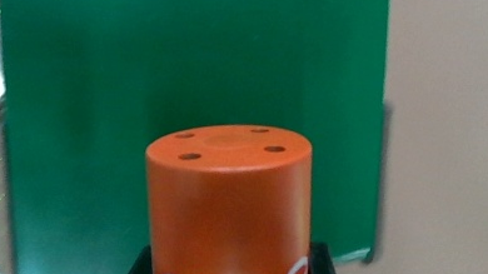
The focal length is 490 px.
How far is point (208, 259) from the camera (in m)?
0.117
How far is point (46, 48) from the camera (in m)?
0.166
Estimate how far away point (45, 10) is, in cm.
16.4
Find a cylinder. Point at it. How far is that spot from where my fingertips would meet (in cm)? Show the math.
Where the fingertips would meet: at (236, 269), depth ≈ 16.4 cm
Cylinder: at (228, 184), depth ≈ 11.5 cm
Ahead = object depth - fingertip depth = 11.5 - 16.4 = -4.9 cm
Right of the fingertips ≈ 0.1 cm
Down from the fingertips ≈ -3.9 cm
Straight-line distance = √(ahead² + right² + down²) = √((-4.9)² + 0.1² + (-3.9)²) = 6.3 cm
